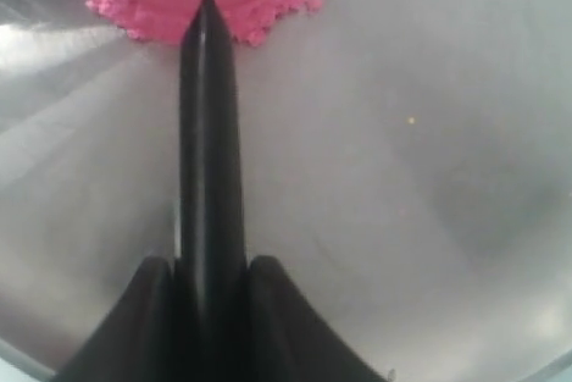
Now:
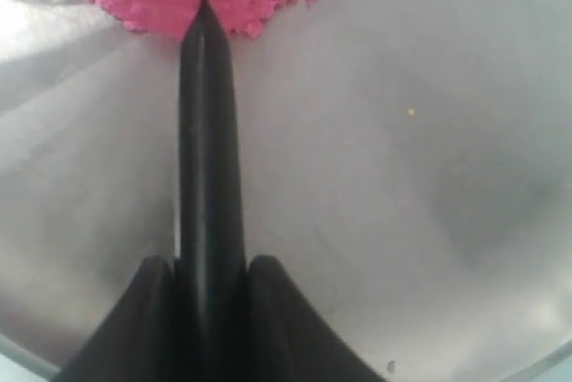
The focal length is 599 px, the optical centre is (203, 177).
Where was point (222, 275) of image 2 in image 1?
on the gripper
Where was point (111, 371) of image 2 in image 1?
on the gripper
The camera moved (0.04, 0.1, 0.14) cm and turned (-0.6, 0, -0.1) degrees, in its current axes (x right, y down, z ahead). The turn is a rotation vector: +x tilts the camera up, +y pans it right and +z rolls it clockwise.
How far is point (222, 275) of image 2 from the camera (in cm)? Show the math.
Same point in image 1: it moves with the camera, so can't triangulate
Depth by eye ≈ 10.9 cm
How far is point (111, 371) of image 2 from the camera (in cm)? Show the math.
Same point in image 1: it moves with the camera, so can't triangulate
Depth by eye ≈ 8.2 cm
